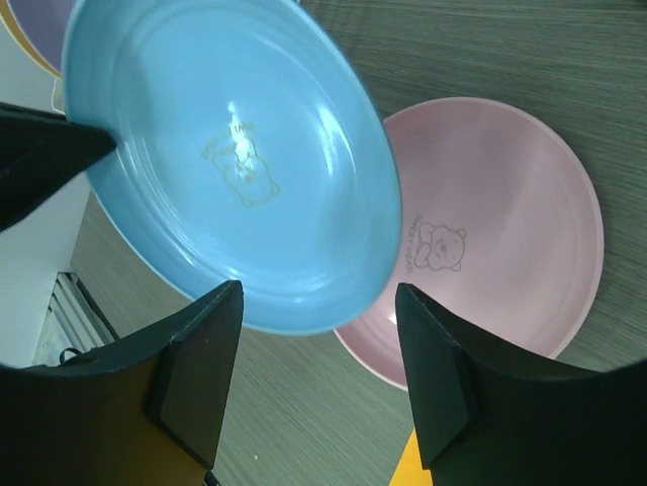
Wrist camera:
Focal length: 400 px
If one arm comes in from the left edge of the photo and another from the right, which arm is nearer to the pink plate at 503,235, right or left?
right

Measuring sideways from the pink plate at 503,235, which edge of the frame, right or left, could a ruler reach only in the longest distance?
left

